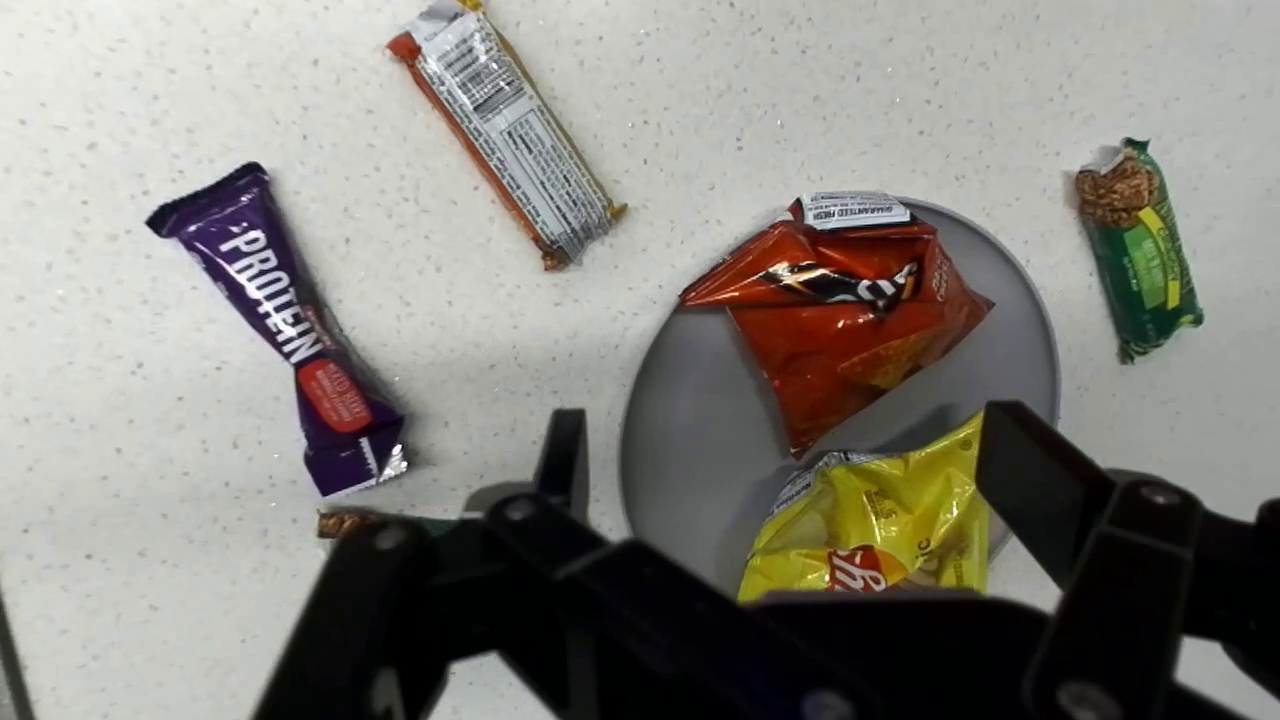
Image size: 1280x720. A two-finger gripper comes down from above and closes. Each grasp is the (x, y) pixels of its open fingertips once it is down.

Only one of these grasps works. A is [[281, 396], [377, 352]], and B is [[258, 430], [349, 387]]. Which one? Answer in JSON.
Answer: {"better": "A", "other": "finger_hits_object"}

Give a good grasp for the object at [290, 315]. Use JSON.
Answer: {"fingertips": [[262, 354], [355, 311]]}

